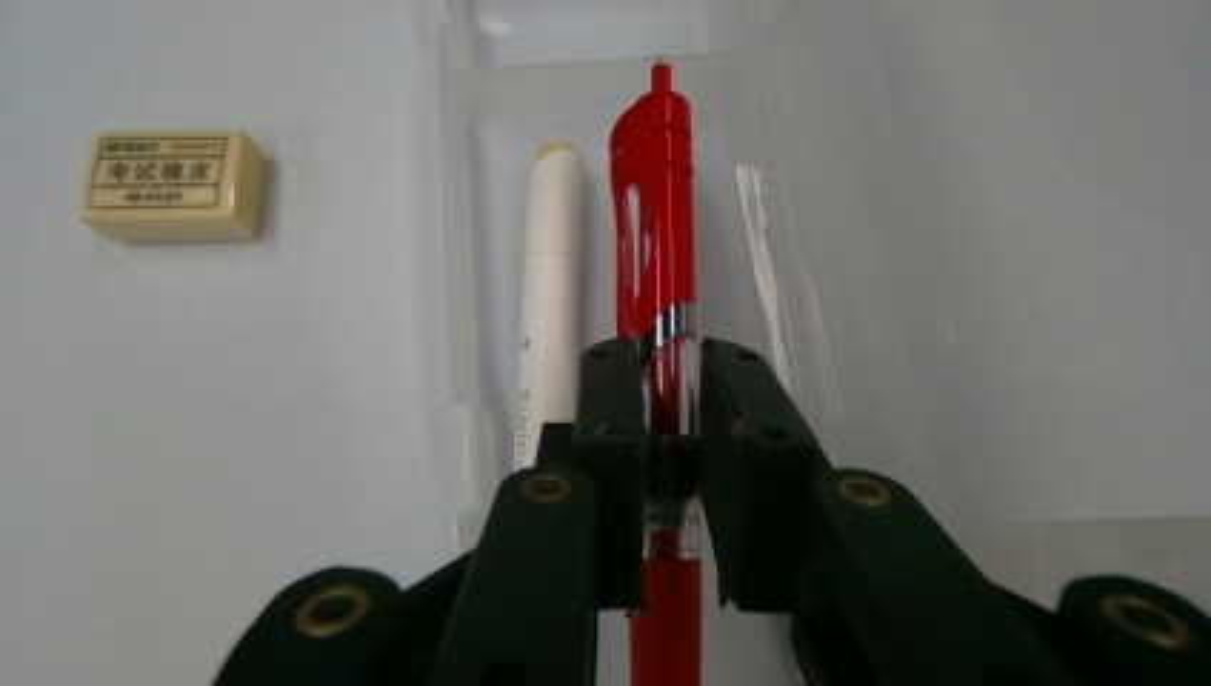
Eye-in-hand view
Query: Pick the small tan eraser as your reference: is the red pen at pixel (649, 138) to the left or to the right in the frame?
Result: Right.
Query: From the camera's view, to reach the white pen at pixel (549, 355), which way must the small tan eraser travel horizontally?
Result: Right.
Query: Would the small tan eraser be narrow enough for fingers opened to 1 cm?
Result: No.
